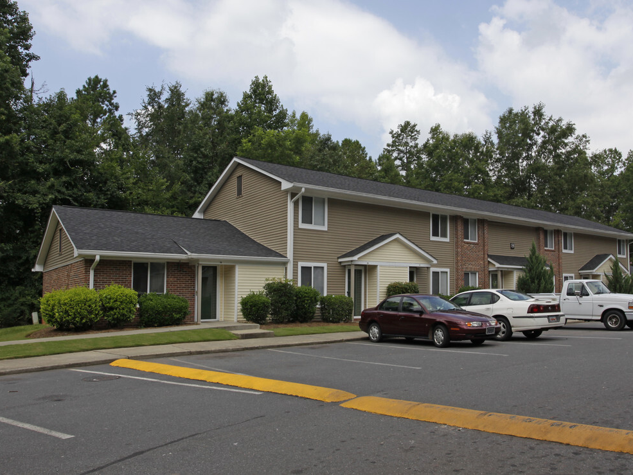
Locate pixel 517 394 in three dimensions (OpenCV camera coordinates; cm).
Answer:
(288, 226, 785)

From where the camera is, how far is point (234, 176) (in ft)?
86.9

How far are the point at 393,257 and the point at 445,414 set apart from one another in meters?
17.7

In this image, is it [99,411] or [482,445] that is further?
[99,411]

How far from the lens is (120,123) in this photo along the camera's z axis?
48896mm

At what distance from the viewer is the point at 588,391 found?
7.93 m

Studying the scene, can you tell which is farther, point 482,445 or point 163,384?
point 163,384

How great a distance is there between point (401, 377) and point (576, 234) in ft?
103

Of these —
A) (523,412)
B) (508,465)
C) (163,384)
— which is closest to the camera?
(508,465)

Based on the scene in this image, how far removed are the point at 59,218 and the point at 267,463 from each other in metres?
18.4

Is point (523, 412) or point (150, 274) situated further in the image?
point (150, 274)

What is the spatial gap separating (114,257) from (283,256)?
21.0ft

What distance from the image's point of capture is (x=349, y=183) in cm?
2557

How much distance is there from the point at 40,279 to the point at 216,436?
89.2 feet

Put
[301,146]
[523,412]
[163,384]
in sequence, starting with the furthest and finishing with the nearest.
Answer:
1. [301,146]
2. [163,384]
3. [523,412]

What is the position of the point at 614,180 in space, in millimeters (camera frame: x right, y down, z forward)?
(36559, -6940, 66824)

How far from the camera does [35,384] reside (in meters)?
10.0

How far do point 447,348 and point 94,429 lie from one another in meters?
9.94

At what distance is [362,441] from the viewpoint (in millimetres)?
5737

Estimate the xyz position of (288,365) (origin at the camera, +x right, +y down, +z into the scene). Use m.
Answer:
(-0.60, 2.74, 11.84)

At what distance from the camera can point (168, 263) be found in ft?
66.9

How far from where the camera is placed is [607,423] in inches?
241

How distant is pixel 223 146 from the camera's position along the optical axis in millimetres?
41917
